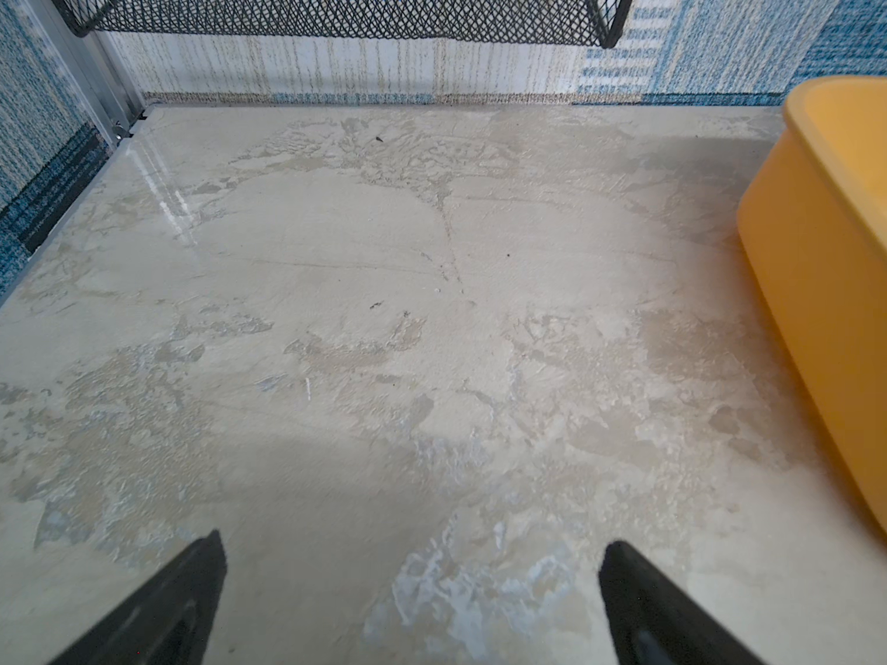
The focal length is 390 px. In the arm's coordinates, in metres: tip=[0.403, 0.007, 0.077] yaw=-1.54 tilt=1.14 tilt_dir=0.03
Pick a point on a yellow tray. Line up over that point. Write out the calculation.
Yellow tray: pixel (868, 205)
Spot straight below the gripper: (419, 597)
Gap right in the image ≈ 0.175 m
Gap up in the image ≈ 0.112 m
Image right, in the arm's axes = (cos(yaw), sin(yaw)) = (cos(-1.54), sin(-1.54)) = (0.031, -1.000)
Image up, in the arm's axes = (-sin(yaw), cos(yaw)) = (1.000, 0.031)
Move = gap right · image right + gap up · image up = 0.175 · (0.031, -1.000) + 0.112 · (1.000, 0.031) = (0.117, -0.172) m
Target = tip + move = (0.403, 0.007) + (0.117, -0.172) = (0.520, -0.165) m
Distance to move = √(0.117² + (-0.172)²) = 0.208 m
Lined up before moving (within 0.02 m)? 0.208 ≥ 0.02, so no
